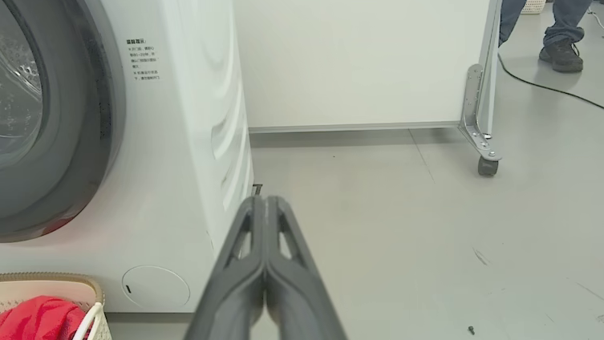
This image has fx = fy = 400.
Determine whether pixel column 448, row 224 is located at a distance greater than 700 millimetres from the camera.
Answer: Yes
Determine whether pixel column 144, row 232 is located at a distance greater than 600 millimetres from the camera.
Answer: No
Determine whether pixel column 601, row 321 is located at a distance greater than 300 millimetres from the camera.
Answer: Yes
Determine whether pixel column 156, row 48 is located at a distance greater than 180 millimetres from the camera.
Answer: Yes
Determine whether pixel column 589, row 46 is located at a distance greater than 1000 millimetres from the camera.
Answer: Yes
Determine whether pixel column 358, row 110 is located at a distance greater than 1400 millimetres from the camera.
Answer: No
